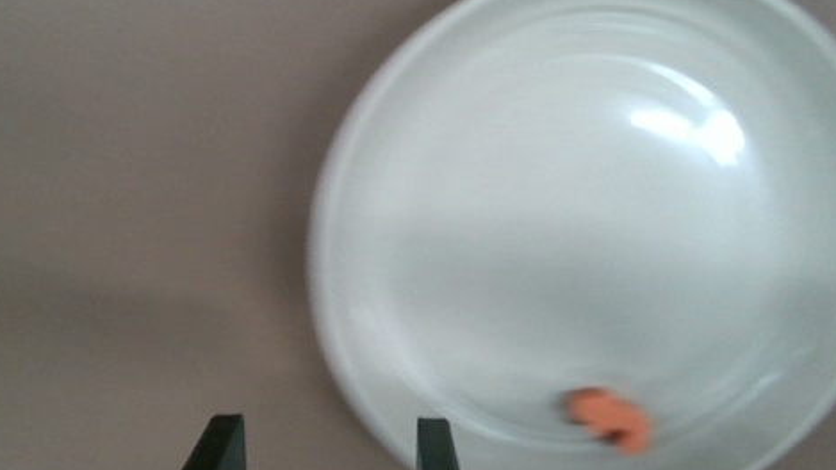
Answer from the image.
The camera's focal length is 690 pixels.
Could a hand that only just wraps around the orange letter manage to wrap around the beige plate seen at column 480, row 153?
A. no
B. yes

A. no

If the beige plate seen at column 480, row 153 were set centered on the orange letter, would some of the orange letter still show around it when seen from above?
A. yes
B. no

B. no

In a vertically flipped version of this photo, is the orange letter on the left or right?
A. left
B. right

B. right

